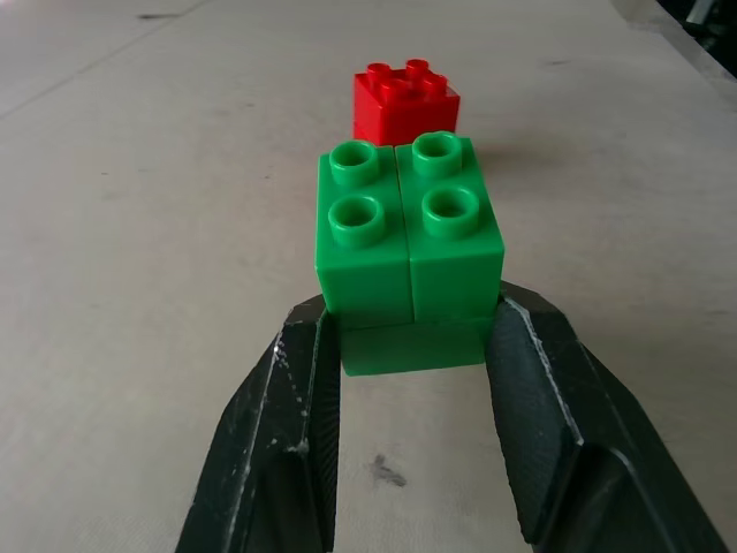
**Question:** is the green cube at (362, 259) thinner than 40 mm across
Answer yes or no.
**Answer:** yes

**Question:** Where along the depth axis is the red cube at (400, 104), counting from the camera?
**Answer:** 160 mm

